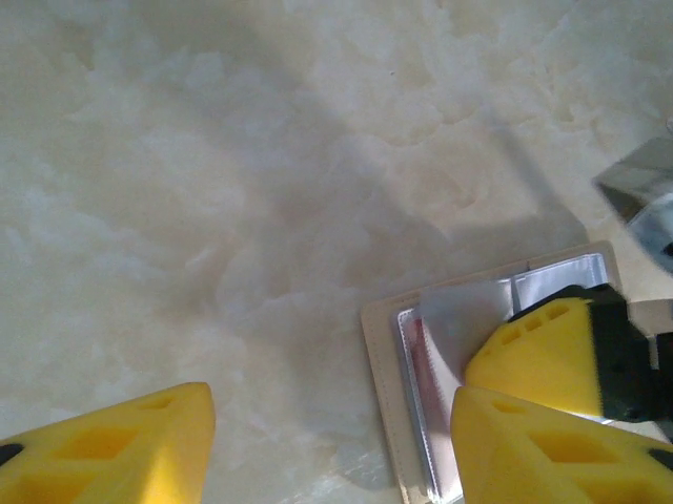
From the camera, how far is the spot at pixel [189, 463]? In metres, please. 0.08 m
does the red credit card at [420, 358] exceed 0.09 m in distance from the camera yep
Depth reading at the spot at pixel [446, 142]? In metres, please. 0.22 m
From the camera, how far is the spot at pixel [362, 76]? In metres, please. 0.21 m
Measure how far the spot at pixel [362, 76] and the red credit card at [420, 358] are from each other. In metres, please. 0.15 m
